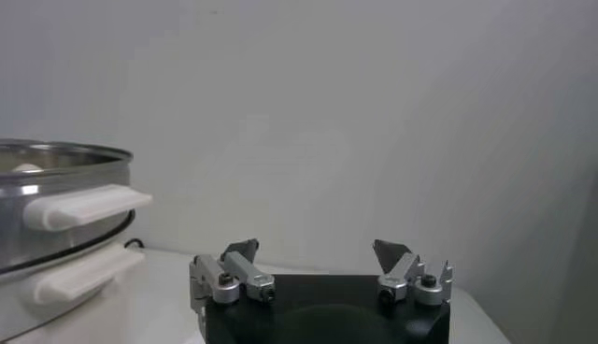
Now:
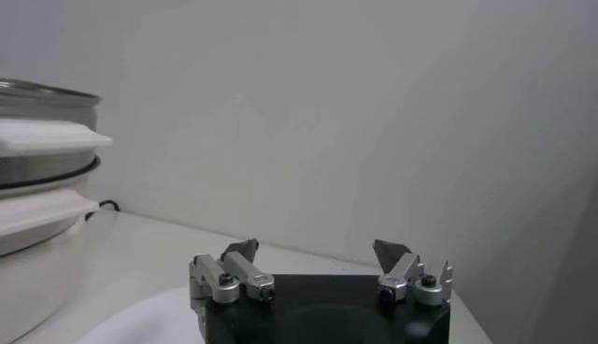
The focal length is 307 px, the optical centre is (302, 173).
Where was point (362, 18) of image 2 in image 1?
[356, 48]
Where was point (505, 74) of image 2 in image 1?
[495, 87]
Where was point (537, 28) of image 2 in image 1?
[520, 43]
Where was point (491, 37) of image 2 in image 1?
[479, 55]
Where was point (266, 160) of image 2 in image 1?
[279, 187]
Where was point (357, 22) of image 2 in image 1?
[352, 52]
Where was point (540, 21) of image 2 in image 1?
[522, 37]
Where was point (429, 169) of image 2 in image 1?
[433, 181]
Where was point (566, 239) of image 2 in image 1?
[571, 235]
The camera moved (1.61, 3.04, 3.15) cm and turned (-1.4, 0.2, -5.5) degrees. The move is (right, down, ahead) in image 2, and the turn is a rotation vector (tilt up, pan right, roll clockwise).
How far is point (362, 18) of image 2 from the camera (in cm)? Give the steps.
Match in image 1: (356, 48)
Lens distortion: small
With the camera's turn undone = (356, 48) rotated by (1.4, -0.2, 5.5) degrees = (368, 45)
Parallax in y = 45 - 18 = 27 px
Pixels from centre = 45 - 173 = -128 px
Depth = (focal length * move down - pixels from centre * move ahead) / parallax = (307 * 3.04 - (-128) * 3.15) / 27 = (933.28 - (-403.2)) / 27 = 1336.48 / 27 = 49.5 cm
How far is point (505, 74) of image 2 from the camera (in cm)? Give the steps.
Match in image 1: (495, 87)
Lens distortion: small
With the camera's turn undone = (495, 87) rotated by (1.4, -0.2, 5.5) degrees = (502, 98)
Parallax in y = 98 - 74 = 24 px
Pixels from centre = 98 - 173 = -75 px
Depth = (focal length * move down - pixels from centre * move ahead) / parallax = (307 * 3.04 - (-75) * 3.15) / 24 = (933.28 - (-236.25)) / 24 = 1169.53 / 24 = 48.7 cm
